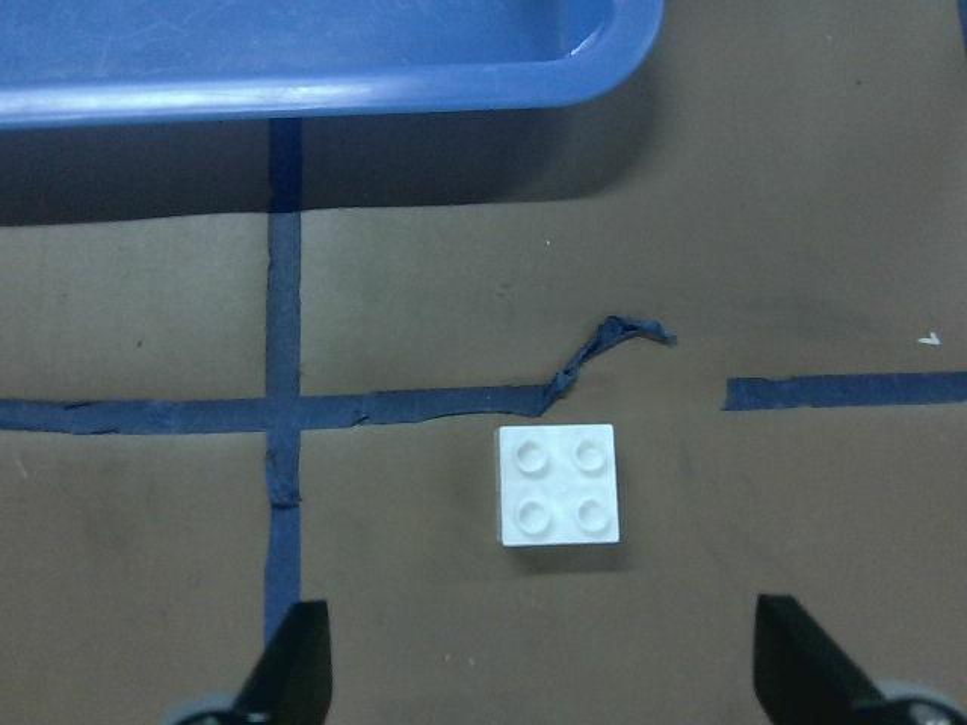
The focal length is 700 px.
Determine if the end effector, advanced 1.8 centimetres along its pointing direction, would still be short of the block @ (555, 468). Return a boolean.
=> True
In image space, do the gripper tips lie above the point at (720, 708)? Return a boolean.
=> True
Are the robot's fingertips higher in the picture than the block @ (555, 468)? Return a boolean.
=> False
